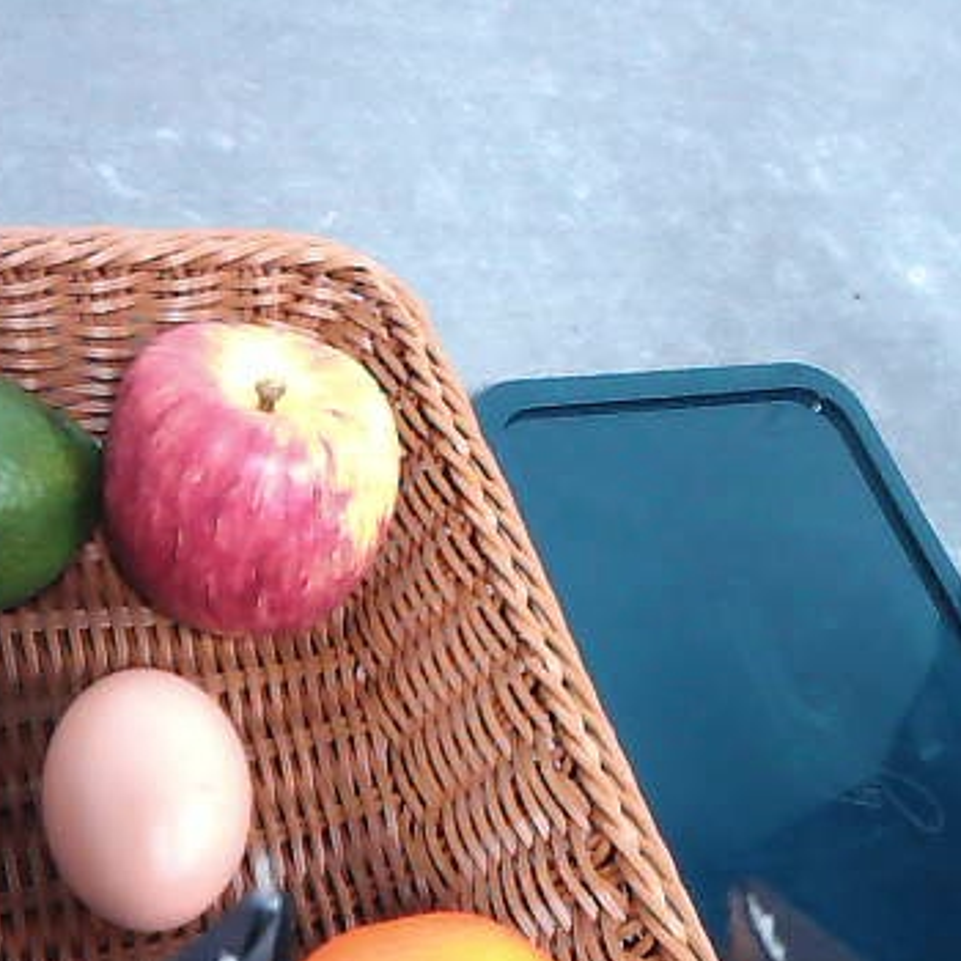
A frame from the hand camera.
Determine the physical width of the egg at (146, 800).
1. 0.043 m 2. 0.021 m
1
